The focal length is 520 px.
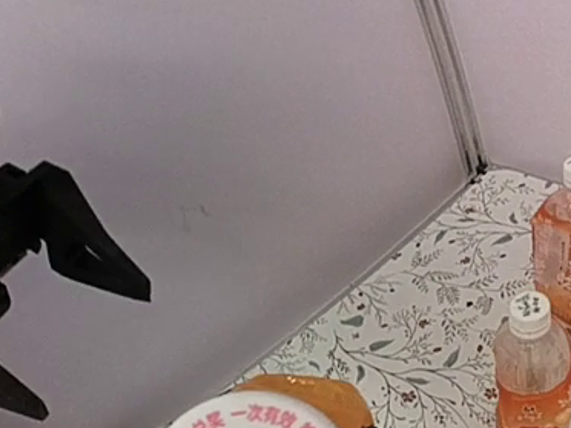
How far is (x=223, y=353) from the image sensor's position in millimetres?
709

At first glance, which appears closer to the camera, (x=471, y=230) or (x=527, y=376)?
(x=527, y=376)

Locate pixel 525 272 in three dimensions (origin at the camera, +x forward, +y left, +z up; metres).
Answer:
(0.609, -0.302, -0.076)

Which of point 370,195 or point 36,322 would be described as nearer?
point 36,322

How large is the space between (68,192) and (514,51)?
0.626 m

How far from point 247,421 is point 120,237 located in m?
0.554

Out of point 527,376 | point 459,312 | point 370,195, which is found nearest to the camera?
point 527,376

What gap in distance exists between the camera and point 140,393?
660 millimetres

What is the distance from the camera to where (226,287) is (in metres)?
0.683

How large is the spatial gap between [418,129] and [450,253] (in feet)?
0.679

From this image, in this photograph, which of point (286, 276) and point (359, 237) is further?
point (359, 237)

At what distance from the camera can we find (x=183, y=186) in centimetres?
61.3

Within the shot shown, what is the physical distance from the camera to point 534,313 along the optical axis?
331 millimetres

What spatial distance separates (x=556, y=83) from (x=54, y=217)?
637 millimetres

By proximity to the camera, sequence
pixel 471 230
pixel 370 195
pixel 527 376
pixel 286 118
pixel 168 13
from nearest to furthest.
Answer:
pixel 527 376, pixel 168 13, pixel 286 118, pixel 471 230, pixel 370 195

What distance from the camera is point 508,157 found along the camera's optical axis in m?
0.793

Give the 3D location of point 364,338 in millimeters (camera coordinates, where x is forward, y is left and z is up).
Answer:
(638, -99, -155)

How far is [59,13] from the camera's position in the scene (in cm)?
48.2

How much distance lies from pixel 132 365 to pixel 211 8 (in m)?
0.457

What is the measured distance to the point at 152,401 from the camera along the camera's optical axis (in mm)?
673

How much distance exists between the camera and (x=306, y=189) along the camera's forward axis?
70.6cm

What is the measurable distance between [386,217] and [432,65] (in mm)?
247

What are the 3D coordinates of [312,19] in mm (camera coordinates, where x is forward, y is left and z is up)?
(638, -36, 249)
